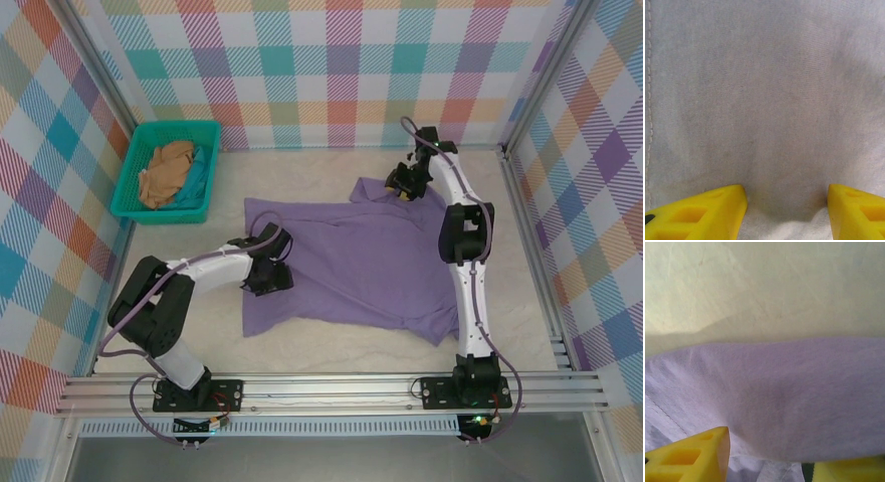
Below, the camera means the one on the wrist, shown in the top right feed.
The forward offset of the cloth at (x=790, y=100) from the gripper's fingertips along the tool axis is 7 millimetres.
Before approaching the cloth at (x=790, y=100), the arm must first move 3 millimetres right and 45 millimetres up.
